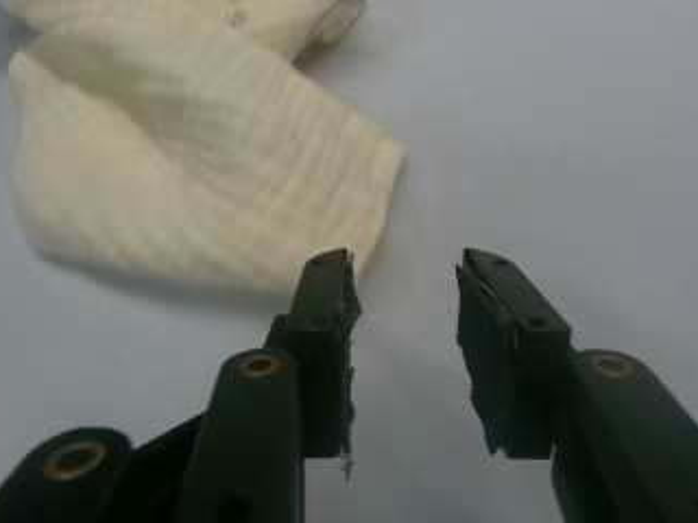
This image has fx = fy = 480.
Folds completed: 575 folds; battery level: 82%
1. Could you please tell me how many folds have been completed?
575 folds
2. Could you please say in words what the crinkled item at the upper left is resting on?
The cream cloth is lying on a plain, pale surface.
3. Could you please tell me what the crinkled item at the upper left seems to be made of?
Soft woven fabric
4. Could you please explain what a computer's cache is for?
A cache keeps frequently used data close at hand so the computer can get to it more quickly.
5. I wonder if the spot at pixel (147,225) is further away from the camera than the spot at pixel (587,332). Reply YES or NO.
YES.
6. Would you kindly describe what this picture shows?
A crinkled cream cloth lies on a plain pale surface, with the two dark jaws of an open gripper reaching in from the bottom of the view.
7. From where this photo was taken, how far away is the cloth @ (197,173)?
175 mm, roughly.
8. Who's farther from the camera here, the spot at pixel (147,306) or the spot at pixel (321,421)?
The spot at pixel (147,306) is more distant.
